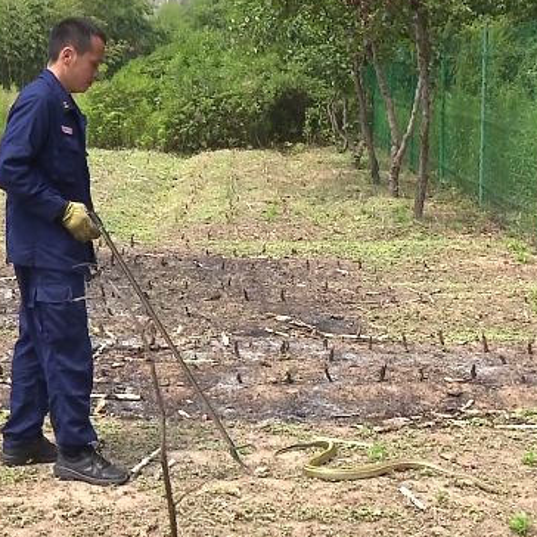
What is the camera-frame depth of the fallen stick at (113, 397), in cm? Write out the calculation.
Edges: (90, 397), (141, 397)
Real size parallel to the image plane ≈ 24.1 cm
Size in the image = 141 − 90 = 51 px
Focal length ≈ 1080 px
Distance = focal length × real size / size in the image = 1080 × 24.1 / 51 = 510.4 cm
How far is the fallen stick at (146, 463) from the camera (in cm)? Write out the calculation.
Edges: (131, 474), (160, 449)
Real size parallel to the image plane ≈ 15.1 cm
Size in the image = √((160 − 131)² + (474 − 449)²) = 38 px
Distance = focal length × real size / size in the image = 1080 × 15.1 / 38 = 429.2 cm
